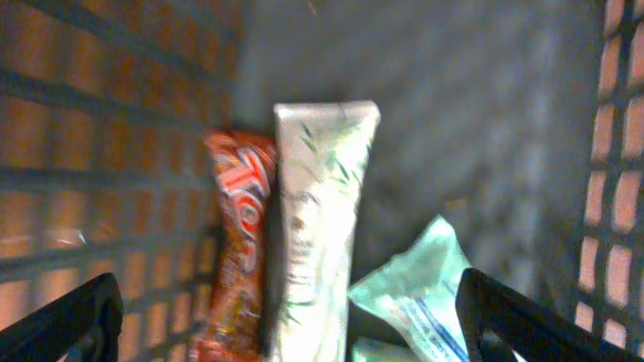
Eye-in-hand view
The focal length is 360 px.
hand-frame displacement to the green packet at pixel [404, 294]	2.6 in right, 3.4 in down and 3.2 in forward
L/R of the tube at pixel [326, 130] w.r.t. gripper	right
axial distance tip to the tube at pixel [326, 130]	6.3 in
